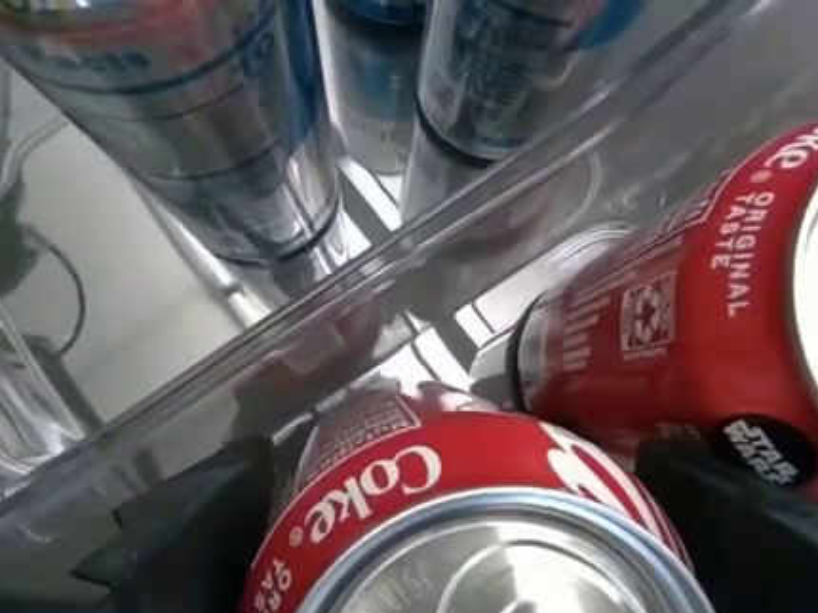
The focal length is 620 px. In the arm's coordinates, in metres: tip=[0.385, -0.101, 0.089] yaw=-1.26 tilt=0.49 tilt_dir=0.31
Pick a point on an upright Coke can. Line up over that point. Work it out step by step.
Upright Coke can: at (482, 570)
Spot straight below the gripper: (454, 452)
Gap right in the picture ≈ -0.001 m
Gap up in the picture ≈ -0.011 m
Picture right, in the arm's axes = (cos(yaw), sin(yaw)) = (cos(-1.26), sin(-1.26)) = (0.306, -0.952)
Picture up, in the arm's axes = (-sin(yaw), cos(yaw)) = (0.952, 0.306)
Move = gap right × picture right + gap up × picture up = -0.001 × (0.306, -0.952) + (-0.011) × (0.952, 0.306) = (-0.011, -0.002) m
New position = tip + move = (0.385, -0.101) + (-0.011, -0.002) = (0.374, -0.103) m
Distance to move = √((-0.011)² + (-0.002)²) = 0.011 m
Already lined up (within 0.02 m)? 0.011 < 0.02, so yes
